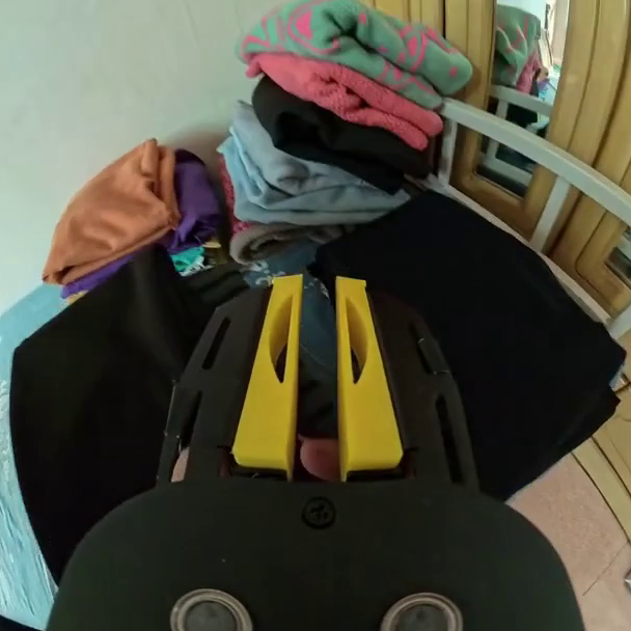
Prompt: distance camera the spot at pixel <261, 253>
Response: 467 millimeters

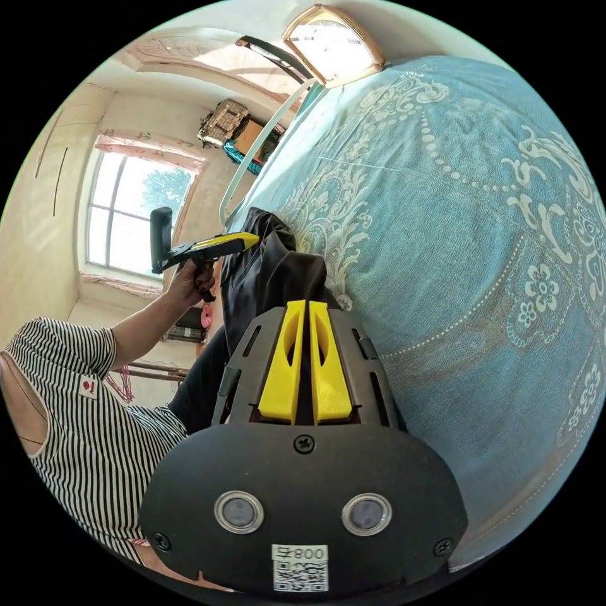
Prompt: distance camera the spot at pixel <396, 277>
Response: 177 millimeters

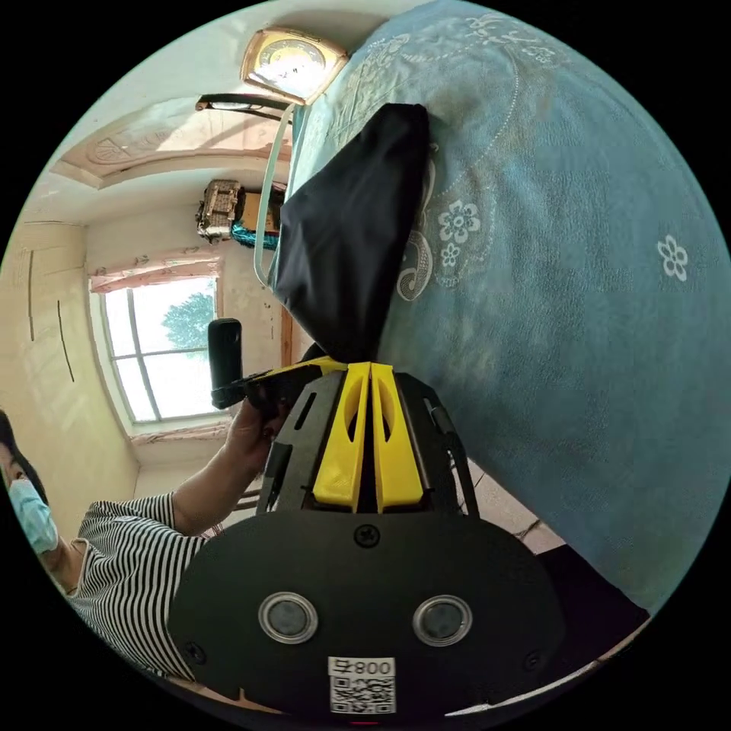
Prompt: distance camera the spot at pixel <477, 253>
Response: 142 millimeters

